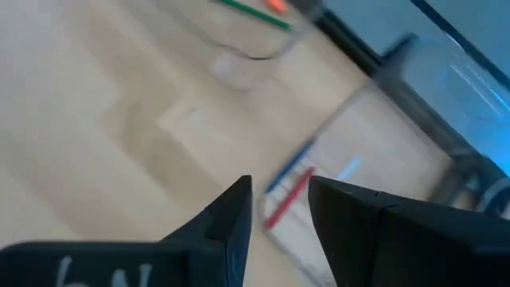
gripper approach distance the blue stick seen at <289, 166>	19.3 cm.
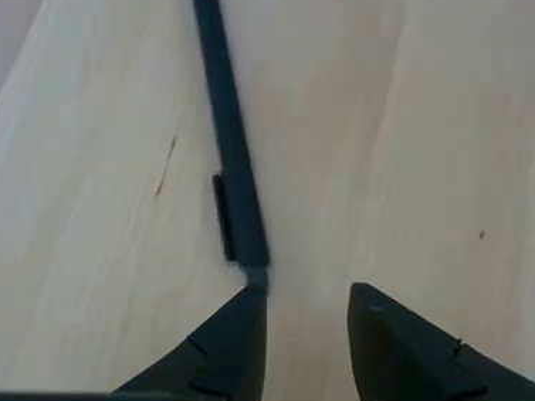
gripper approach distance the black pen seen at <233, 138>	5.8 cm.
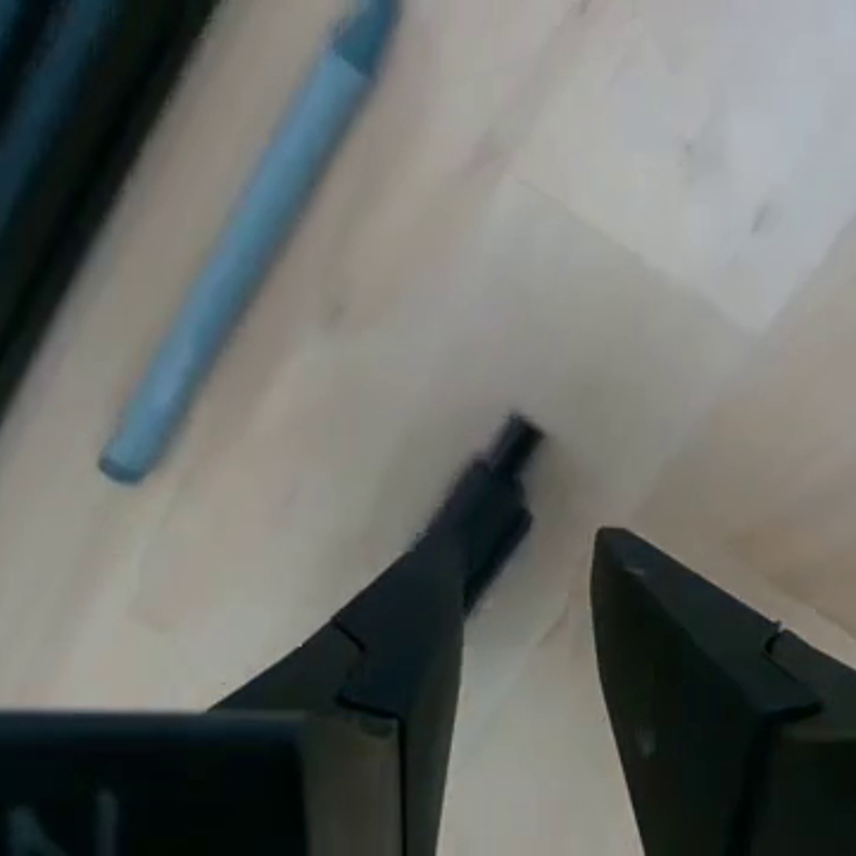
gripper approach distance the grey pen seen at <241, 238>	2.6 cm.
